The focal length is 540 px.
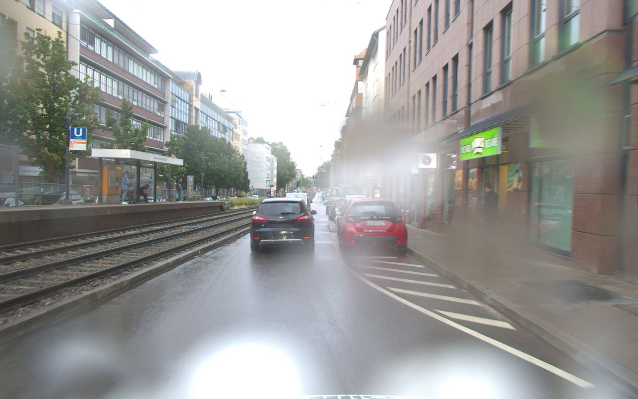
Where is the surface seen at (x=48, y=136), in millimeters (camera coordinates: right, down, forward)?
(-18554, -3829, 36143)

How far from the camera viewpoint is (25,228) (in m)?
18.5

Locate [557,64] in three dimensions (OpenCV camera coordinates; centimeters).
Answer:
(478, -258, 1099)

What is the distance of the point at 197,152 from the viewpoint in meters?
76.4

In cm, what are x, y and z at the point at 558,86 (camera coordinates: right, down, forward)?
(475, -213, 1090)

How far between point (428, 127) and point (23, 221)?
53.8ft

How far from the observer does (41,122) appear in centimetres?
3608

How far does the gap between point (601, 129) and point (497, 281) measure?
3114 millimetres

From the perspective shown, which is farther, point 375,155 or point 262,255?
point 375,155

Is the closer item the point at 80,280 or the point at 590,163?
the point at 590,163

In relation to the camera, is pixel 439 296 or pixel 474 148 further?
pixel 474 148

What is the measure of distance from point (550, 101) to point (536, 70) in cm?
232

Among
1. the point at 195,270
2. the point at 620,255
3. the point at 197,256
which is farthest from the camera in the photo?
the point at 197,256

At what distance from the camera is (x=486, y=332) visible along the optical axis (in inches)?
252

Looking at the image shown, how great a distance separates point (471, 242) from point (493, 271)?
6.89m

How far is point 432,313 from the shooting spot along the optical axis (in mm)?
7315

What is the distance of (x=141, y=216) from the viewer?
30.3 m

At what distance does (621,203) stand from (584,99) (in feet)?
6.48

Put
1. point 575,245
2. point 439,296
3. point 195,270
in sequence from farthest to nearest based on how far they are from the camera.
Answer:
1. point 195,270
2. point 575,245
3. point 439,296

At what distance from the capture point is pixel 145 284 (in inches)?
381

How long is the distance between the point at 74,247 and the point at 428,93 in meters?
16.5

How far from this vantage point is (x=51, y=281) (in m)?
11.0

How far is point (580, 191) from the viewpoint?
32.5ft
